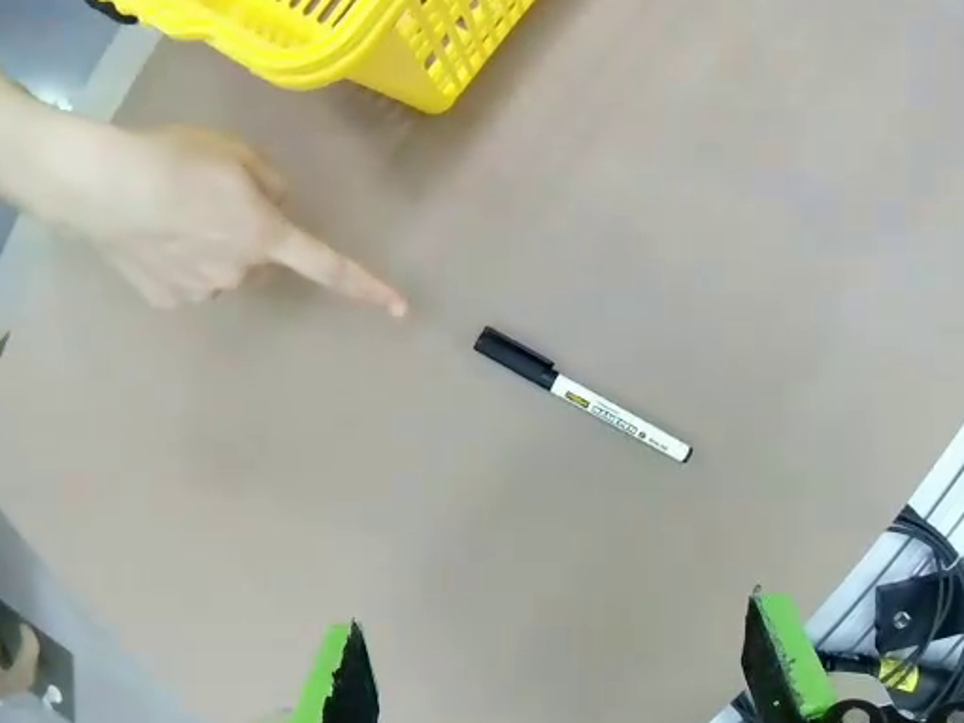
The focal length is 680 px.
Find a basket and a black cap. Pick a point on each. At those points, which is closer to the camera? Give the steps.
Basket: at (431, 38), depth ≈ 25.7 cm
Black cap: at (495, 344), depth ≈ 38.8 cm
Depths: 25.7 < 38.8
Closer: basket
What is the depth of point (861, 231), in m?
0.354
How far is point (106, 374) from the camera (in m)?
0.440
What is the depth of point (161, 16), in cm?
20.1
